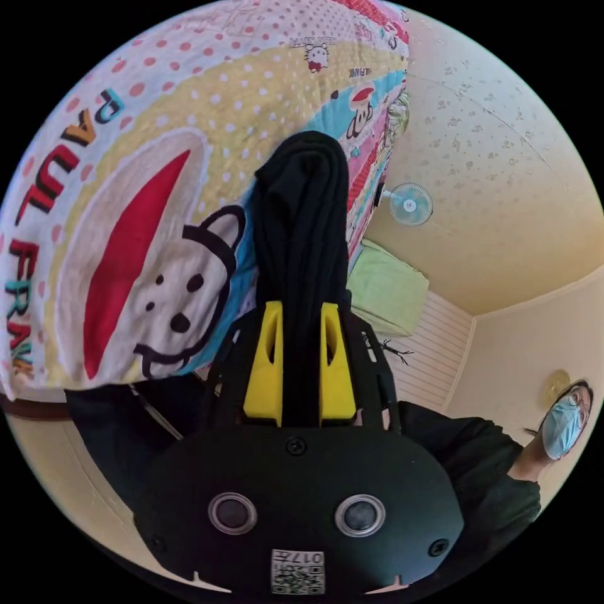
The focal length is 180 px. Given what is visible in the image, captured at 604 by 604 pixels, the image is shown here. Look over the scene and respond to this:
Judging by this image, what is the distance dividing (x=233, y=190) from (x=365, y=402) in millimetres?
147

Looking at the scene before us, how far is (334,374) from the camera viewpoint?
7.6 cm

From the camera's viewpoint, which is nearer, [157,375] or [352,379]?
[352,379]

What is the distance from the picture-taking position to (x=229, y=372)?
7.3cm

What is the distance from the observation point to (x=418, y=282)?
1.721 m

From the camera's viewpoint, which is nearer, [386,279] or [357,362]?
[357,362]

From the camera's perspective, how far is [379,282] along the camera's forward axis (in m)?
1.681

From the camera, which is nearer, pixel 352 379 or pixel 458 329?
pixel 352 379

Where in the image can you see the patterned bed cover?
(132,207)

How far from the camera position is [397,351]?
73.88 inches

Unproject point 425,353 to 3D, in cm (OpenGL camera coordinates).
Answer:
(150.6, -56.5, -188.3)

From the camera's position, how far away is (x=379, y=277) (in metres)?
1.685

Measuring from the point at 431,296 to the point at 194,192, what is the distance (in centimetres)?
251.6

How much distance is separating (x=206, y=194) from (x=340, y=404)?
0.132 m

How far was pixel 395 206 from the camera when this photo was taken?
0.935m

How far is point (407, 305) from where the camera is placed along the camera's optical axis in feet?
5.561

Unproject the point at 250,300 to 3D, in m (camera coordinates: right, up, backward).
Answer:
(-0.065, 0.009, -0.204)

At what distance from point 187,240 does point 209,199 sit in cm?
2.9
